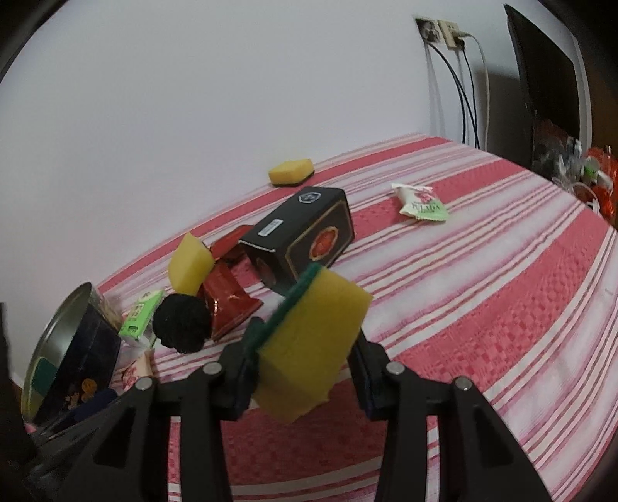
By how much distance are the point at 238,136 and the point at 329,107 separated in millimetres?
175

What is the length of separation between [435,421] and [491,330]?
0.07 metres

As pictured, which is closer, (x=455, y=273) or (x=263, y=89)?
(x=455, y=273)

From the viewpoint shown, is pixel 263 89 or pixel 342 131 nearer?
pixel 263 89

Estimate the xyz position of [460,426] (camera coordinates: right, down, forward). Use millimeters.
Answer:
(46, 47, 44)

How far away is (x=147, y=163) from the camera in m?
0.32

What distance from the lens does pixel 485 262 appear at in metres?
0.15

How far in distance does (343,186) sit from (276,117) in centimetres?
18.2

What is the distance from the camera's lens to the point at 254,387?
3.42 inches

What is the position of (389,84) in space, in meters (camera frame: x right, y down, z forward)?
(0.180, -0.365, 0.354)

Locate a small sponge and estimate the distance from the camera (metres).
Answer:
[292,172], 0.354 metres

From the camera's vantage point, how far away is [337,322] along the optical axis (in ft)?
0.29

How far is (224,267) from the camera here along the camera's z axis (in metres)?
0.21

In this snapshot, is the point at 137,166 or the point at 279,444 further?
the point at 137,166

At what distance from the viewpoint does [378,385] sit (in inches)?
2.82

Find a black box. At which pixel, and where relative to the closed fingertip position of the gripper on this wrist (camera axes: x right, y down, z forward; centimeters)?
(305, 236), offset (0.3, -5.7, 4.1)

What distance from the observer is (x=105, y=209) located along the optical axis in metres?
0.33

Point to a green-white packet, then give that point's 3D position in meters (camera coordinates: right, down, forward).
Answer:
(421, 203), at (0.119, -0.060, 0.205)

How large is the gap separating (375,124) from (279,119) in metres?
0.20

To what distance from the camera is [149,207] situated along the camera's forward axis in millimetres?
370
